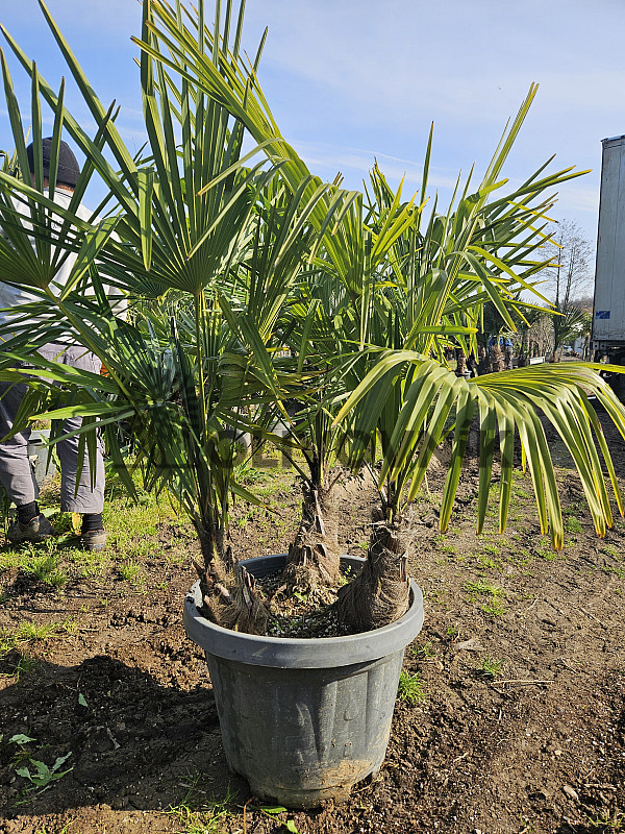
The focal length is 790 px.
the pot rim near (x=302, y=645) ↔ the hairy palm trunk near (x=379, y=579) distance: 0.24 m
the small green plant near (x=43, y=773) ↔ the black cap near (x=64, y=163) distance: 2.00 m
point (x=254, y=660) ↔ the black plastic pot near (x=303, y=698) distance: 0.15 m
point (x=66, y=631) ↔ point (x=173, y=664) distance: 0.41 m
